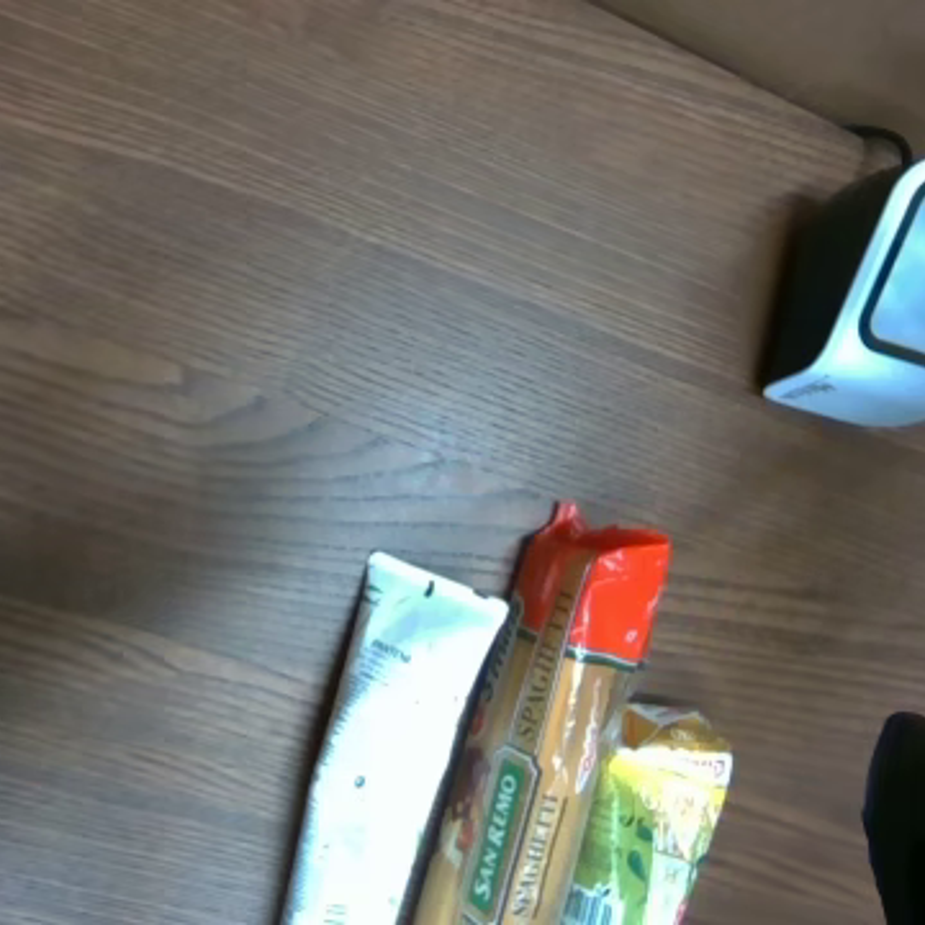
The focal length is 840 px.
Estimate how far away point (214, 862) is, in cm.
39.4
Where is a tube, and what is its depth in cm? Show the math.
Location: (425, 620)
Edges: (328, 736), (445, 766)
Size in pixels = sqrt((445 - 328)**2 + (766 - 736)**2) = 121 px
Physical size ~ 5.6 cm
Distance = focal length * physical size / size in pixels = 840 * 5.6 / 121 = 38.9 cm
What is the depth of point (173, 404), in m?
0.39
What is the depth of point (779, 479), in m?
0.46
